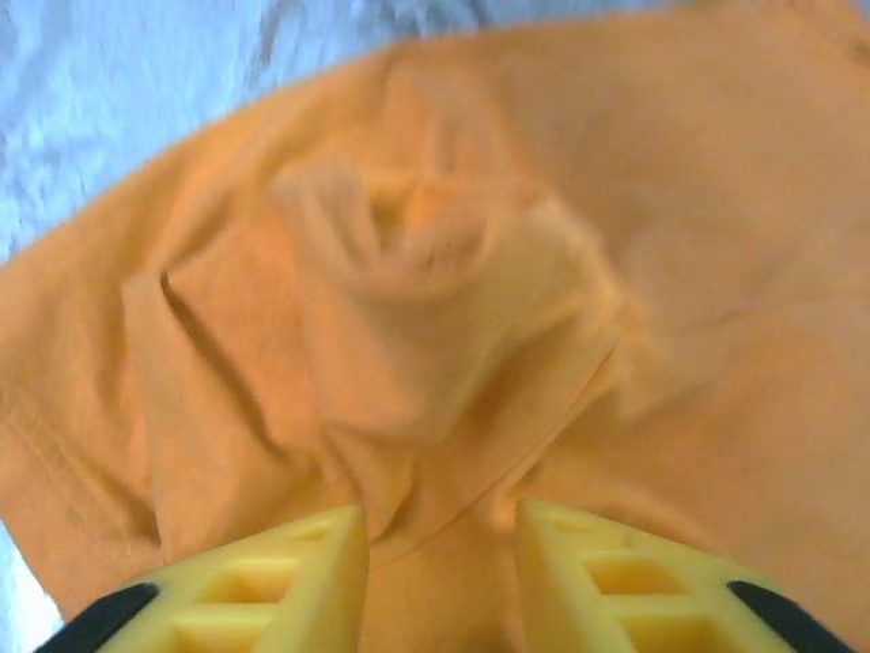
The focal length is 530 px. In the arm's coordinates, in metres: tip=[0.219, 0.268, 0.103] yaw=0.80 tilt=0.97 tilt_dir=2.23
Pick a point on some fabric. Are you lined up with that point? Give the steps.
Fabric: pixel (596, 223)
Where the gripper would land if lowered vertically: (390, 571)
Error right in the image ≈ 0.095 m
Error up in the image ≈ 0.153 m
Image right, in the arm's axes = (cos(yaw), sin(yaw)) = (cos(0.80), sin(0.80)) = (0.697, 0.717)
Image up, in the arm's axes = (-sin(yaw), cos(yaw)) = (-0.717, 0.697)
Move = error right × image right + error up × image up = 0.095 × (0.697, 0.717) + 0.153 × (-0.717, 0.697) = (-0.043, 0.175) m
Goal = tip + move = (0.219, 0.268) + (-0.043, 0.175) = (0.176, 0.443) m
Distance to move = √((-0.043)² + 0.175²) = 0.180 m
Lined up (within 0.02 m)? 0.180 ≥ 0.02, so no
